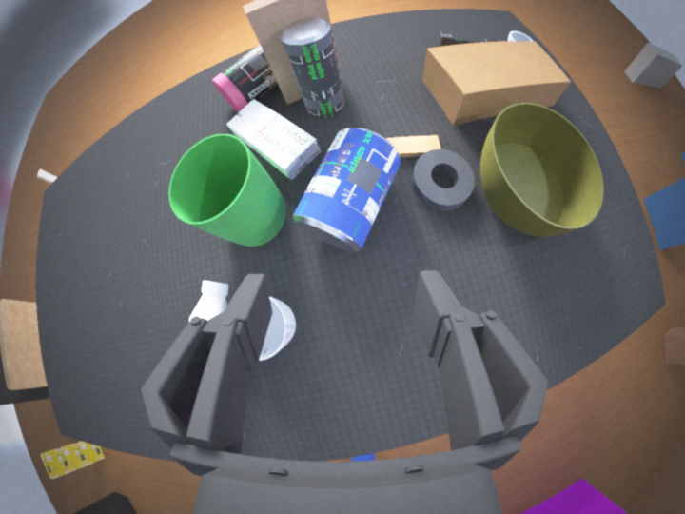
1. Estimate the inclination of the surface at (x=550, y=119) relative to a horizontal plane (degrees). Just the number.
89
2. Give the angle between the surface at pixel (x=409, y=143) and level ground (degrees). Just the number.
0
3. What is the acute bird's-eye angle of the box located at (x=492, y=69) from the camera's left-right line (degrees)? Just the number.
19
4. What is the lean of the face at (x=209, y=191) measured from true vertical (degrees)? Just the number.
2
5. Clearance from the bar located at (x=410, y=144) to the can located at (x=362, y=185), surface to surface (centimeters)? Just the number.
1.6
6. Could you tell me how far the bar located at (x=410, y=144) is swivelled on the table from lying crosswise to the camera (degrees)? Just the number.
4
